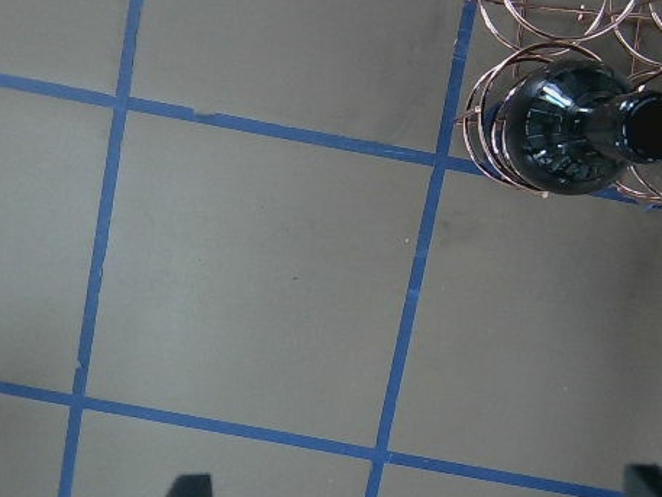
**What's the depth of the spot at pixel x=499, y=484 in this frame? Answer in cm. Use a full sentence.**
The depth of the spot at pixel x=499, y=484 is 53.8 centimetres.

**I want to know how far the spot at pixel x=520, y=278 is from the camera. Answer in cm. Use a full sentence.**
The spot at pixel x=520, y=278 has a depth from the camera of 51.2 centimetres.

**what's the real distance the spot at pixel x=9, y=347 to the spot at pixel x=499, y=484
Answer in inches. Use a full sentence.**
From the spot at pixel x=9, y=347 to the spot at pixel x=499, y=484 it is 15.9 inches.

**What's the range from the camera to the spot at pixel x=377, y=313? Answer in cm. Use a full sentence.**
Looking through the camera, the spot at pixel x=377, y=313 is about 52.3 centimetres away.

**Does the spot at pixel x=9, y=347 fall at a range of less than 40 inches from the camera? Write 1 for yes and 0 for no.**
1

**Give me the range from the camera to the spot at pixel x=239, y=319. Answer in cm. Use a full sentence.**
The z-distance from the camera to the spot at pixel x=239, y=319 is 53.0 centimetres.

